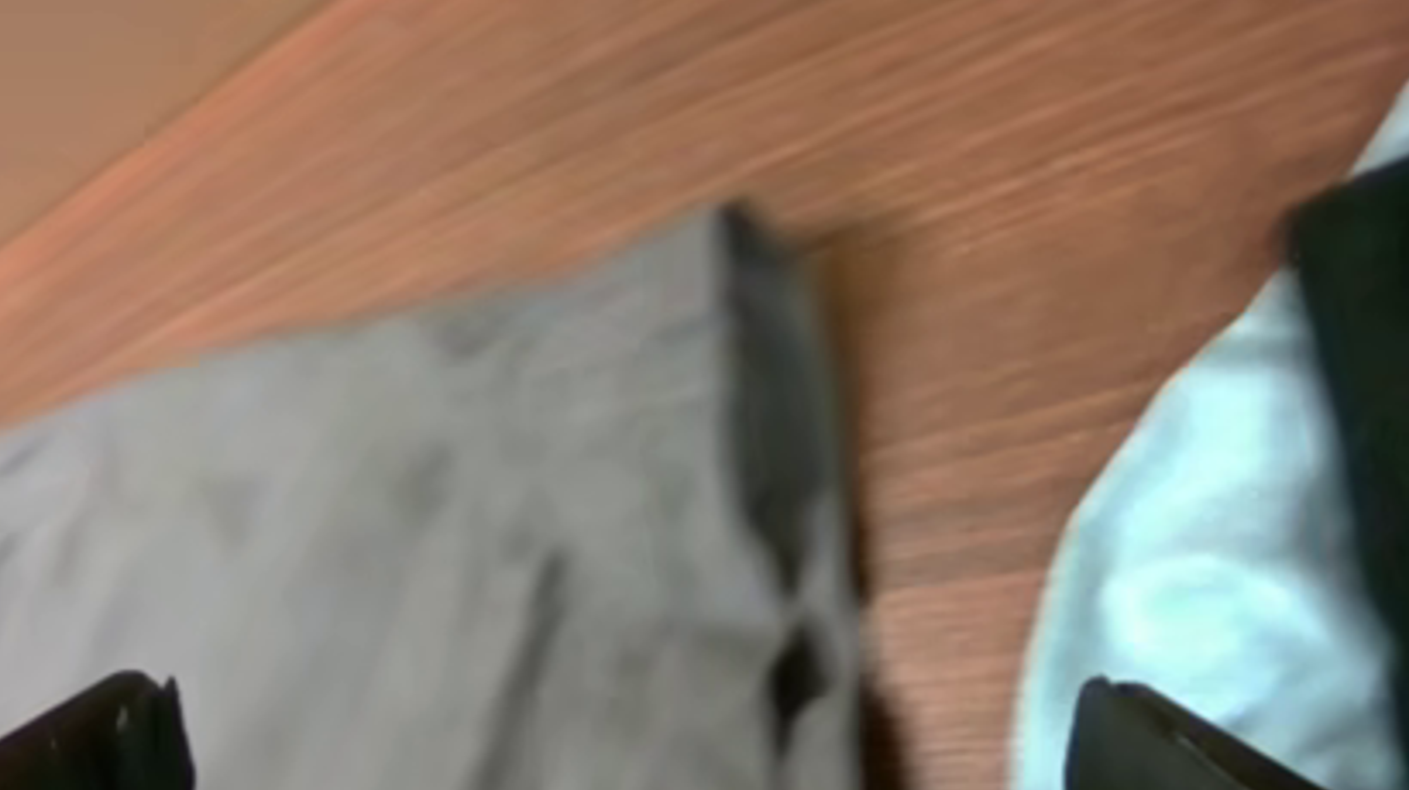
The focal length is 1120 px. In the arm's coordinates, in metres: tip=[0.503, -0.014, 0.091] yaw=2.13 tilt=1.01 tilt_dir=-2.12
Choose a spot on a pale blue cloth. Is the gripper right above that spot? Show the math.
Pale blue cloth: at (1201, 589)
Going straight down, the gripper lands at: (1016, 779)
Offset right in the picture ~ 0.033 m
Offset up in the picture ~ 0.022 m
Picture right, in the arm's axes = (cos(yaw), sin(yaw)) = (cos(2.13), sin(2.13)) = (-0.531, 0.848)
Picture up, in the arm's axes = (-sin(yaw), cos(yaw)) = (-0.848, -0.531)
Move = offset right * picture right + offset up * picture up = 0.033 * (-0.531, 0.848) + 0.022 * (-0.848, -0.531) = (-0.036, 0.016) m
New position = tip + move = (0.503, -0.014) + (-0.036, 0.016) = (0.467, 0.002) m
Length of the move = sqrt((-0.036)**2 + 0.016**2) = 0.039 m
Lined up (within 0.02 m)? 0.039 >= 0.02, so no
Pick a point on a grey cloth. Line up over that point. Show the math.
Grey cloth: at (451, 527)
Going straight down, the gripper lands at: (1016, 779)
Offset right in the picture ~ -0.127 m
Offset up in the picture ~ 0.058 m
Picture right, in the arm's axes = (cos(yaw), sin(yaw)) = (cos(2.13), sin(2.13)) = (-0.531, 0.848)
Picture up, in the arm's axes = (-sin(yaw), cos(yaw)) = (-0.848, -0.531)
Move = offset right * picture right + offset up * picture up = -0.127 * (-0.531, 0.848) + 0.058 * (-0.848, -0.531) = (0.018, -0.138) m
New position = tip + move = (0.503, -0.014) + (0.018, -0.138) = (0.521, -0.152) m
Length of the move = sqrt(0.018**2 + (-0.138)**2) = 0.139 m
Already lined up (within 0.02 m)? 0.139 >= 0.02, so no
